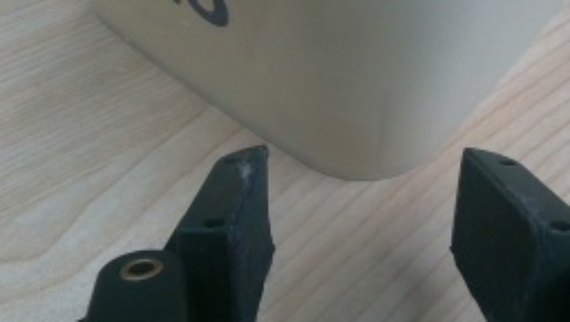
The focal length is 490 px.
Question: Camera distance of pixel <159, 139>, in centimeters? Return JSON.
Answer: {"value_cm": 14.7}

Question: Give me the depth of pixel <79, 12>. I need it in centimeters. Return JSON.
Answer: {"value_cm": 18.2}

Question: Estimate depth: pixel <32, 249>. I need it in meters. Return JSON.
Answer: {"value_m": 0.131}

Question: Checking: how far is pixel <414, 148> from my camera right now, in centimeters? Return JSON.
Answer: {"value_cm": 12.3}

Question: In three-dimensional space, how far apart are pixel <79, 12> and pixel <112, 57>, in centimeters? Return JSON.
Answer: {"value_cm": 2.9}

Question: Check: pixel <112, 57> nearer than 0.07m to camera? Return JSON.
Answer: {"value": false}

